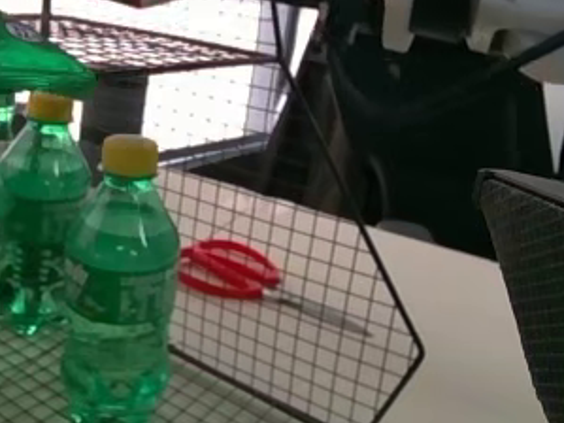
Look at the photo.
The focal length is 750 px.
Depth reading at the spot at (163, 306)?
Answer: It's about 389 mm away.
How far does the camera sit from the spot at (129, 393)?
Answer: Estimated at 397 mm.
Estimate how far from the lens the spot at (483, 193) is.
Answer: It's about 111 mm away.
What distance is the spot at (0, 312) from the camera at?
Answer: It's about 460 mm away.
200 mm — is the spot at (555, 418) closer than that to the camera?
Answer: yes
